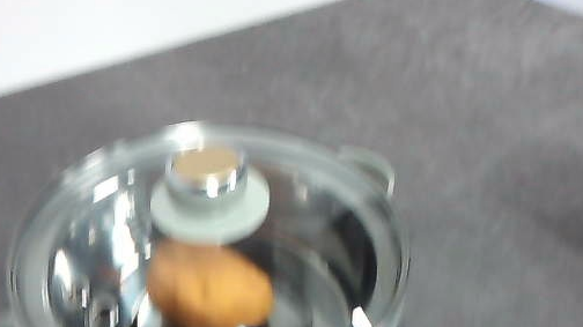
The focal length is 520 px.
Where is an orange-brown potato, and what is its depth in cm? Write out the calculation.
Location: (205, 289)
Opposite edges: (146, 284), (273, 299)
Apparent span = √((273 − 146)² + (299 − 284)²) = 128 px
Real span ≈ 8.8 cm
Distance = focal length × real span ÷ apparent span = 520 × 8.8 ÷ 128 = 35.8 cm
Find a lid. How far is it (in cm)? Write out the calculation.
Location: (194, 223)
Opposite edges: (9, 273), (406, 247)
Apparent span = √((406 − 9)² + (273 − 247)²) = 398 px
Real span ≈ 24.1 cm
Distance = focal length × real span ÷ apparent span = 520 × 24.1 ÷ 398 = 31.5 cm
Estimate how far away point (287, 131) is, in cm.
64.6
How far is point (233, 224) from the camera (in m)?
0.290
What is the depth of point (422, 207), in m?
0.543
